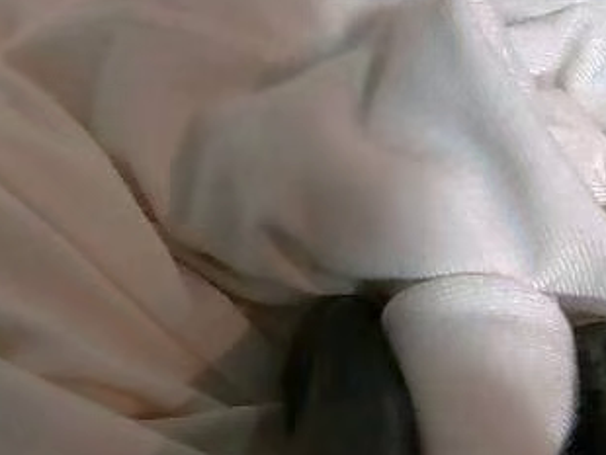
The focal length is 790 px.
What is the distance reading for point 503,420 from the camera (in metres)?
0.07

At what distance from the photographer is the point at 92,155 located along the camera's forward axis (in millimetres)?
100

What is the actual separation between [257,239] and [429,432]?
31 millimetres

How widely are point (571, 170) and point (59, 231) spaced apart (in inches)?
2.26

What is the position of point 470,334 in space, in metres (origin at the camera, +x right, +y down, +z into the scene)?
(0.015, 0.010, 0.072)

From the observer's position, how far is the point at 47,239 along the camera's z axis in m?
0.09

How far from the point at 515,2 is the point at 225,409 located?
6.3 centimetres

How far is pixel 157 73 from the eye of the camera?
10.3 centimetres

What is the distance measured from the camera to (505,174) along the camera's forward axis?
80 mm

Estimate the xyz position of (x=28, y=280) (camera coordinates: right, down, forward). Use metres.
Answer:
(-0.029, 0.006, 0.091)

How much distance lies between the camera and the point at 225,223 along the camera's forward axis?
0.299 feet

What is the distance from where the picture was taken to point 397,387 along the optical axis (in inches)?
2.84

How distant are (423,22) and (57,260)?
0.05 metres

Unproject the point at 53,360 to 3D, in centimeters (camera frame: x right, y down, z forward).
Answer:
(-2.6, 1.4, 8.7)

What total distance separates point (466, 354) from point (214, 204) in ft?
0.12

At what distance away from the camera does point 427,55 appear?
85mm

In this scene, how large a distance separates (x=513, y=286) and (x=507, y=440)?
0.054 ft

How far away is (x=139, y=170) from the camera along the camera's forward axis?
0.10 meters
